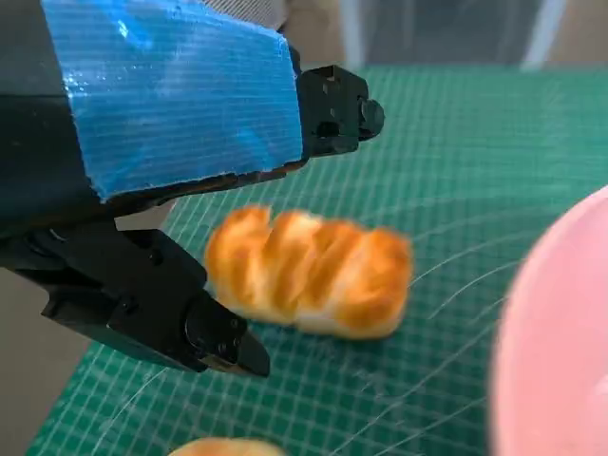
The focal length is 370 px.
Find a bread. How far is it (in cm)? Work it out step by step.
Position in the image: (307, 271)
Edge pixels: (205, 251), (407, 292)
Apparent span = √((407 - 205)² + (292 - 251)²) = 206 px
True span ≈ 10.5 cm
Distance from the camera = focal length · true span / apparent span = 370 · 10.5 / 206 = 18.9 cm
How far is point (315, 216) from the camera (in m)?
0.26
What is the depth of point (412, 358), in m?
0.19
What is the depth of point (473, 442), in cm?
16.4
